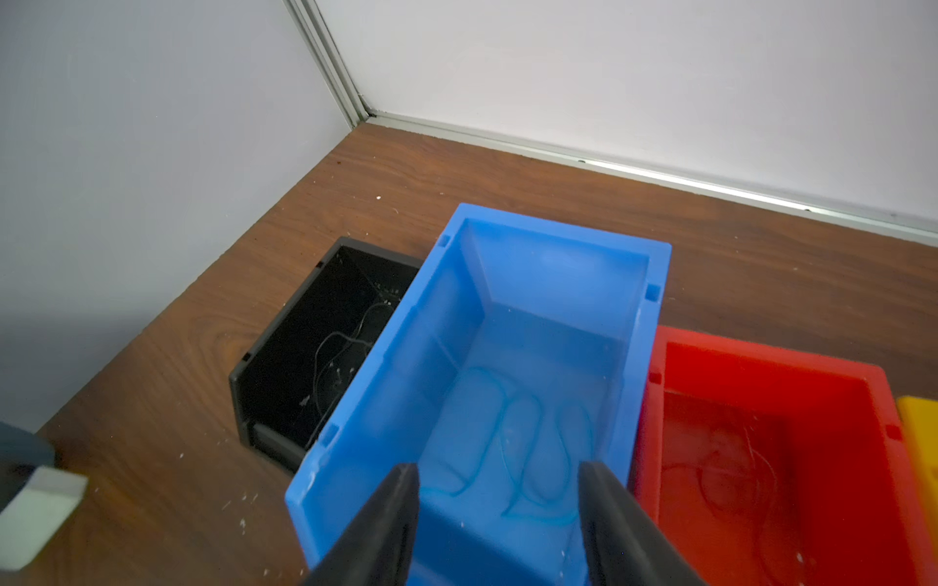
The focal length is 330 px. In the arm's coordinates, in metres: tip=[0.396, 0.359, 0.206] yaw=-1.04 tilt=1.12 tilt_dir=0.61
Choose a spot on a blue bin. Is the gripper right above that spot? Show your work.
Blue bin: pixel (655, 294)
Spot straight below the gripper: (522, 531)
Gap right in the image ≈ 0.094 m
Gap up in the image ≈ 0.106 m
Image right, in the arm's axes = (cos(yaw), sin(yaw)) = (cos(-1.04), sin(-1.04)) = (0.506, -0.862)
Image up, in the arm's axes = (-sin(yaw), cos(yaw)) = (0.862, 0.506)
Move = gap right × image right + gap up × image up = 0.094 × (0.506, -0.862) + 0.106 × (0.862, 0.506) = (0.139, -0.027) m
New position = tip + move = (0.396, 0.359) + (0.139, -0.027) = (0.535, 0.332) m
Distance to move = √(0.139² + (-0.027)²) = 0.142 m
Lined up (within 0.02 m)? 0.142 ≥ 0.02, so no
